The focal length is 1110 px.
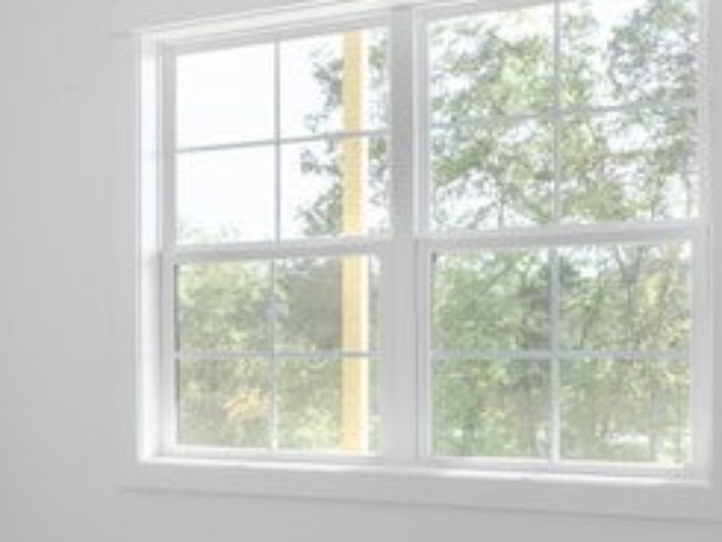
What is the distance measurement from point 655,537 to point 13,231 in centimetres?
229

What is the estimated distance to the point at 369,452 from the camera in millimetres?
3446

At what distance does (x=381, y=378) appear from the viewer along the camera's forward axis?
3.41 meters

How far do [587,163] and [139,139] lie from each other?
142 centimetres

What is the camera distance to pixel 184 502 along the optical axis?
3.51 metres

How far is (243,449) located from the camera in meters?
3.59

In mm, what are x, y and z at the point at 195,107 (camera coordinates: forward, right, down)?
(3754, -563, -551)

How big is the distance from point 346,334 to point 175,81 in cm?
107

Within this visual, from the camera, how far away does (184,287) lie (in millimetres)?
3733

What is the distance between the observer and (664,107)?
10.6 ft

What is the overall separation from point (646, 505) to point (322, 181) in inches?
53.7

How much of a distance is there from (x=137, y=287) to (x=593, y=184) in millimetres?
1454

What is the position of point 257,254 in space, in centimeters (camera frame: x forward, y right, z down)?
(360, -34, -5)

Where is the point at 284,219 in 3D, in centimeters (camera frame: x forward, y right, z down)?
(360, -25, -16)

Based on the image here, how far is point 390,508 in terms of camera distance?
10.8 feet

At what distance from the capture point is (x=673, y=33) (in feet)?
10.7

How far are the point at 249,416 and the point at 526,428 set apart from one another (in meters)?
0.90

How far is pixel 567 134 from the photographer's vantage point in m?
3.31
